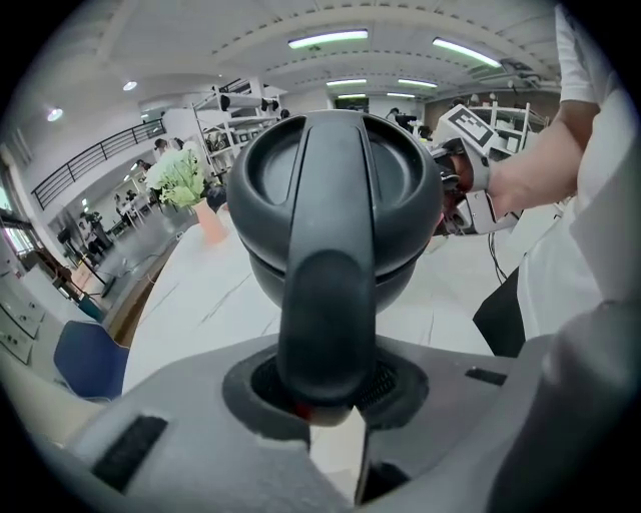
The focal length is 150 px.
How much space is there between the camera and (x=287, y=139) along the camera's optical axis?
9.9 cm

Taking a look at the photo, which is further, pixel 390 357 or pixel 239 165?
pixel 239 165

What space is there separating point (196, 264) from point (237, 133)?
112.16 inches

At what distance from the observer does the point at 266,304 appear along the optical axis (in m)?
0.25

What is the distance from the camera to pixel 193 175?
301 millimetres

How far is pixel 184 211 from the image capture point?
2356 mm

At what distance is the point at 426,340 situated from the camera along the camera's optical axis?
17.2cm

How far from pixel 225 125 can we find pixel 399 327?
2.86 meters

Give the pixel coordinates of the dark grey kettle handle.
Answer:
(327, 291)

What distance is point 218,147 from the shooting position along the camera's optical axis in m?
1.87

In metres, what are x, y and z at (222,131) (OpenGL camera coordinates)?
(-1.487, 1.877, -1.680)

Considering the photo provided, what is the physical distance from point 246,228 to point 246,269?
27.6 cm

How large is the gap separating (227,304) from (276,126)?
291mm

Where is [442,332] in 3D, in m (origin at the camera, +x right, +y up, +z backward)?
(0.179, -0.114, -0.173)

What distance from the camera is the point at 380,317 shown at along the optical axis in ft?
0.69

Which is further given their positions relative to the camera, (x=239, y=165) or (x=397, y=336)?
(x=397, y=336)

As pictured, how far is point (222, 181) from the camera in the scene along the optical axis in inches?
81.45

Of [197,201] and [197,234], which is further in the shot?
[197,234]
